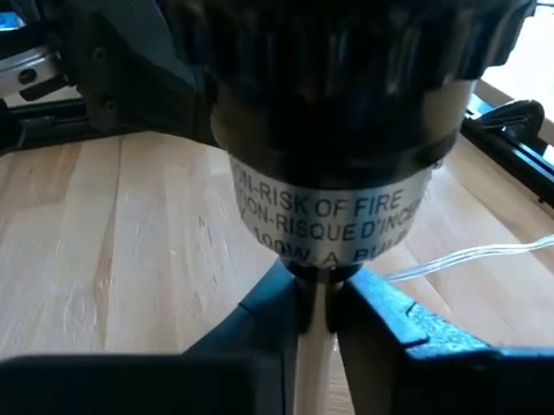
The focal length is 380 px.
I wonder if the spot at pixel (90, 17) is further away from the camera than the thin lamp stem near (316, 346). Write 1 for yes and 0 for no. 1
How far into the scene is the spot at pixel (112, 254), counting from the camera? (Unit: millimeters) 274 mm
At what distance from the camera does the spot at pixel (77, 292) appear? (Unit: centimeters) 25.0 cm
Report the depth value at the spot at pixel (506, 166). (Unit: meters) 0.348 m
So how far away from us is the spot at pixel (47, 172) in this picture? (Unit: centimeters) 34.9 cm
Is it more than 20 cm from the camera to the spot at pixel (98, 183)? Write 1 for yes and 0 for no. 1
